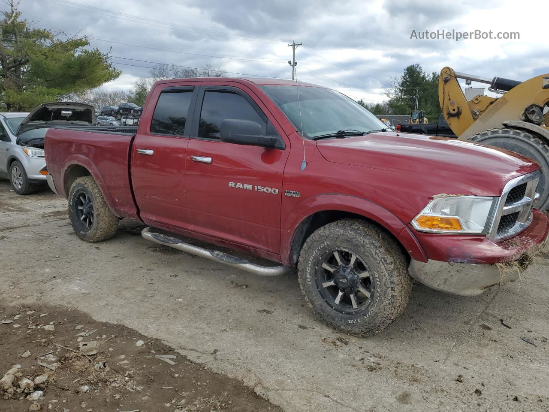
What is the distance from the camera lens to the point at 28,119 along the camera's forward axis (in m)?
9.26

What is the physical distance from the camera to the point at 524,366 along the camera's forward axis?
9.12 feet

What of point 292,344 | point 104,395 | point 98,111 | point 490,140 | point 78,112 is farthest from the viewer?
point 98,111

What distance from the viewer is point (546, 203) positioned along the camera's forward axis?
219 inches

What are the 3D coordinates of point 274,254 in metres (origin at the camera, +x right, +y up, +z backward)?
(0.00, -0.41, -3.54)

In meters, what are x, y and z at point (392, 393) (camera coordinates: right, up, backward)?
(0.71, -1.13, -2.52)

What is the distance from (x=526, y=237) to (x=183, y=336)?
2653 mm

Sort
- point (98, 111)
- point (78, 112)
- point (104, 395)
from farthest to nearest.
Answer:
1. point (98, 111)
2. point (78, 112)
3. point (104, 395)

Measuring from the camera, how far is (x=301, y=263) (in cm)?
331

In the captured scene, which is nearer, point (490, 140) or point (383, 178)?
point (383, 178)

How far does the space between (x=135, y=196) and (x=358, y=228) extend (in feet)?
8.76

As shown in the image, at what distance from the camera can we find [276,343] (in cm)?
308

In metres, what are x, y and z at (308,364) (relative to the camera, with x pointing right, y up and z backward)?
(0.23, -1.07, -2.81)

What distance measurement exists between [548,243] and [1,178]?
11.5m

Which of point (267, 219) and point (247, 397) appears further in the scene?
point (267, 219)

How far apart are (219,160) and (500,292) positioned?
2.89 m

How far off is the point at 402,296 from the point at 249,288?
1.63 metres

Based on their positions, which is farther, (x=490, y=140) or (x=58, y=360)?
(x=490, y=140)

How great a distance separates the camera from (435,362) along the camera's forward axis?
285 centimetres

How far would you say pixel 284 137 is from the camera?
11.0 ft

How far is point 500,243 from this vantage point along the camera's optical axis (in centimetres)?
280

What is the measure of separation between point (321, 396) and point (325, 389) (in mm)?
70

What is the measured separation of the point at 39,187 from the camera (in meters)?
9.59
